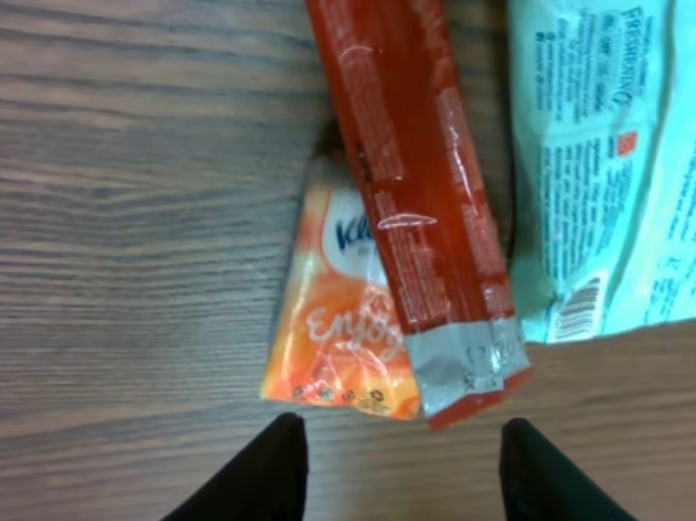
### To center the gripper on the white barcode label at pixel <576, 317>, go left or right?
Right

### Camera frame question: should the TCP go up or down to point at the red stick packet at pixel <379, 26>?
Up

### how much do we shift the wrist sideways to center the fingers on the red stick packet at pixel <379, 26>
Left by 0.006 meters

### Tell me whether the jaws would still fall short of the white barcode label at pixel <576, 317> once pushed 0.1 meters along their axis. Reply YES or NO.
NO

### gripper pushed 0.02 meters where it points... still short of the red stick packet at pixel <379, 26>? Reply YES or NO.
YES

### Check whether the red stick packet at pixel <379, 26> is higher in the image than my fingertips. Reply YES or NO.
YES

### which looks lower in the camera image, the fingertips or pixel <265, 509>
Pixel <265, 509>

